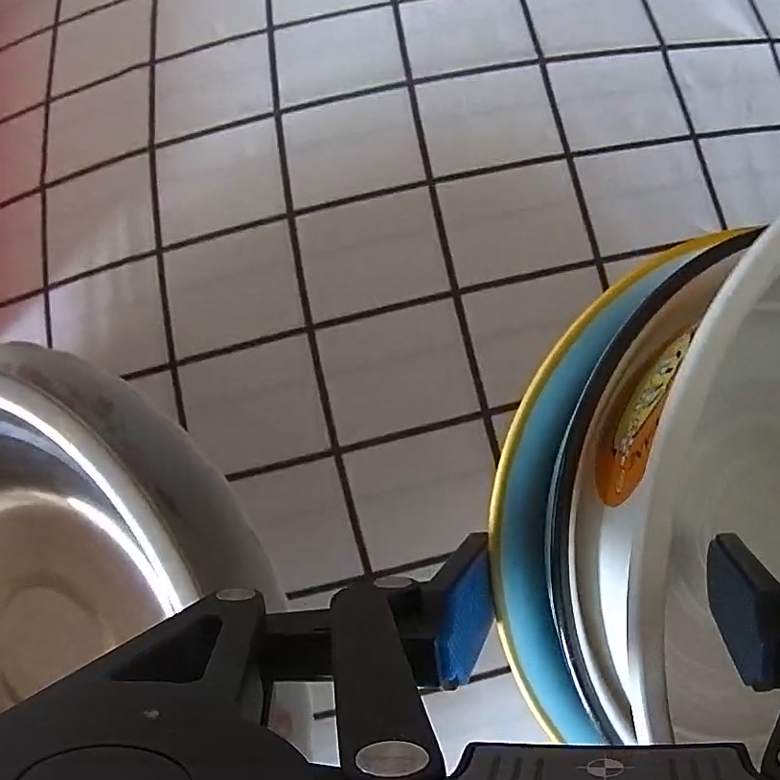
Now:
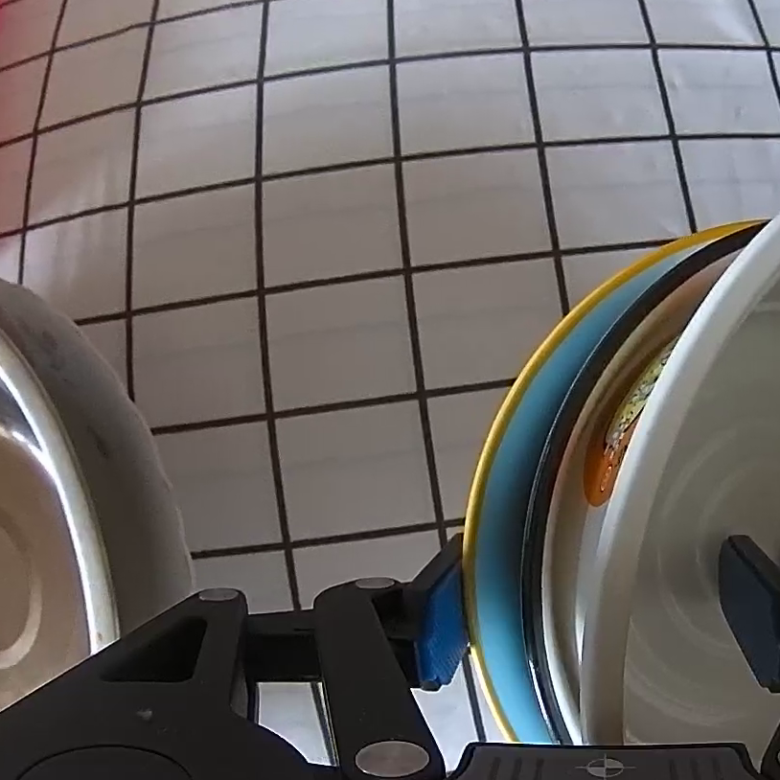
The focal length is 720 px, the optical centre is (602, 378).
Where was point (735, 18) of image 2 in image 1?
[735, 12]
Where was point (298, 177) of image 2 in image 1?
[331, 209]
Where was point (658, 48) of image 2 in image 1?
[668, 49]
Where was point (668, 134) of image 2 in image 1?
[688, 134]
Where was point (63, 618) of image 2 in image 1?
hidden
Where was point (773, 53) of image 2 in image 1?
[776, 44]
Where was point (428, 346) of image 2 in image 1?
[486, 365]
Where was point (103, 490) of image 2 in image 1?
[198, 553]
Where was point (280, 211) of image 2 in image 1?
[317, 245]
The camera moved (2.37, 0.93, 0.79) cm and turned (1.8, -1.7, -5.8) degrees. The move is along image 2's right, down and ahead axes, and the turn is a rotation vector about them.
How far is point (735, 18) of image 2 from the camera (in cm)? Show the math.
Same point in image 1: (735, 12)
Lens distortion: too large to triangulate
Depth by eye ≈ 26.0 cm
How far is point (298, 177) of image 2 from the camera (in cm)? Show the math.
Same point in image 1: (331, 209)
Lens distortion: too large to triangulate
Depth by eye ≈ 21.5 cm
